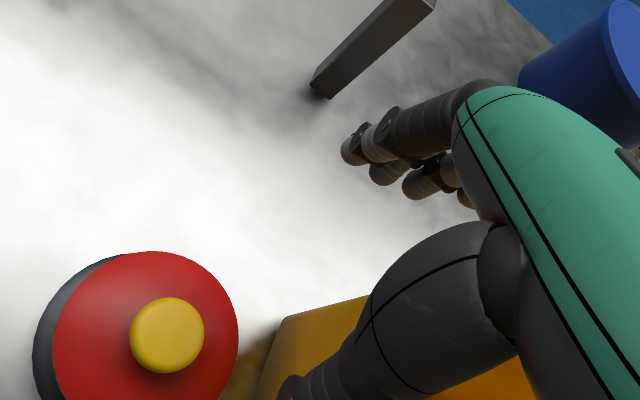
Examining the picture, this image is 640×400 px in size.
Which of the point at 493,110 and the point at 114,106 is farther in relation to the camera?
the point at 114,106

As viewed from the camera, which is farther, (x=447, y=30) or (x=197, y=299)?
(x=447, y=30)

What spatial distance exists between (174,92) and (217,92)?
3.4cm

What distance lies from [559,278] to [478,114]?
52 millimetres

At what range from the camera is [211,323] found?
0.914ft

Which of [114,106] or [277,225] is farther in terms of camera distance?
[277,225]

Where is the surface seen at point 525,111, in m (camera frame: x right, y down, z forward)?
(0.046, -0.020, 0.113)

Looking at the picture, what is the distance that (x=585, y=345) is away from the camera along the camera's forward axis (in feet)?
0.241

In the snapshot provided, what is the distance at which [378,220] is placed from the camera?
430 mm

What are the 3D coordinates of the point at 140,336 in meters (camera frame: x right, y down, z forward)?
(-0.085, 0.064, 0.237)

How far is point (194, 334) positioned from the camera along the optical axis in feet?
0.821

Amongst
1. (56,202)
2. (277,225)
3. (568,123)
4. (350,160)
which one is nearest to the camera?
(568,123)

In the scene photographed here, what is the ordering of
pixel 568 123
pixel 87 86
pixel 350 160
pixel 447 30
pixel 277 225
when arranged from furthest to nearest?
1. pixel 447 30
2. pixel 277 225
3. pixel 87 86
4. pixel 350 160
5. pixel 568 123

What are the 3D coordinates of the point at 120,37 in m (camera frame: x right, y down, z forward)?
(-0.141, -0.115, 0.357)

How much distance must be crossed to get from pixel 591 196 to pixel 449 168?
120mm

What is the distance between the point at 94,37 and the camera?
1.136 feet

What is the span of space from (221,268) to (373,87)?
0.777 ft

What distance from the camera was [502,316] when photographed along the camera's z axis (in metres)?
0.093

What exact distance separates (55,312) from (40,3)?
0.671 ft

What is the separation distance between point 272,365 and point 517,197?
0.259 meters

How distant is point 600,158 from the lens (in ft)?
0.318

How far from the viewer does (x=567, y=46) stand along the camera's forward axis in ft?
1.855

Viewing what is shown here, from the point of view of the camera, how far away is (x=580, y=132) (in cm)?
10.6
